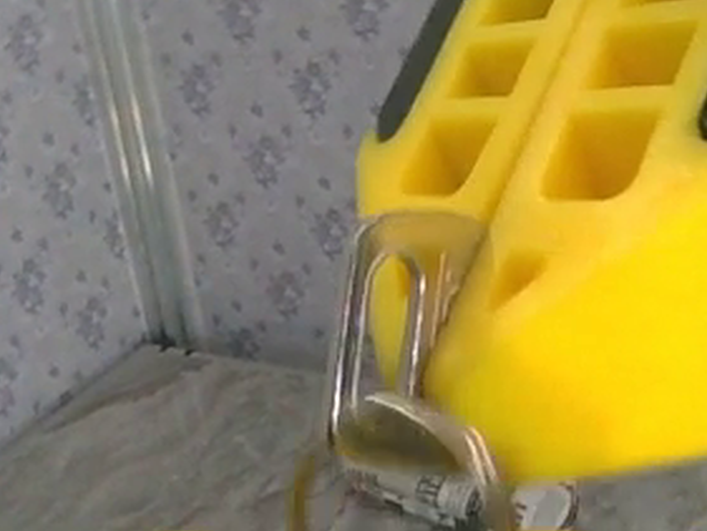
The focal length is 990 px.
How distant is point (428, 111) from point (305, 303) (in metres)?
0.804

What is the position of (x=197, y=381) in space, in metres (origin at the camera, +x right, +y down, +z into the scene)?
(-0.134, 0.098, 0.850)

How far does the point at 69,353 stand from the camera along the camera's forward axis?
2.892ft

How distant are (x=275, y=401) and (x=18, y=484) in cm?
20.5

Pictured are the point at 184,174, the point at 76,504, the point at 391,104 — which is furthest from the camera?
the point at 184,174

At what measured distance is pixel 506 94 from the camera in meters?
0.113

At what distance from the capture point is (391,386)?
0.313 ft

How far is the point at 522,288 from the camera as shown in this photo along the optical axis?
0.307 ft

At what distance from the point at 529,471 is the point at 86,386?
2.780ft

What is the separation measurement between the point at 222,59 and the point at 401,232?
77.7cm

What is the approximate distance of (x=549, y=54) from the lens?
0.344ft

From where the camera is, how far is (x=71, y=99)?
85.5 centimetres

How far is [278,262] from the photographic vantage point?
91.0cm

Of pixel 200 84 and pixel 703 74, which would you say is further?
pixel 200 84

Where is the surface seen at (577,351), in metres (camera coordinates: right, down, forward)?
(0.020, 0.008, 0.089)

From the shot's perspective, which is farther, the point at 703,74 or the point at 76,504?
the point at 76,504

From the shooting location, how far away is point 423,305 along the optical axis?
94 millimetres

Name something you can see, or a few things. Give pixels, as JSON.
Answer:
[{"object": "keyring", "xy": [393, 497]}]
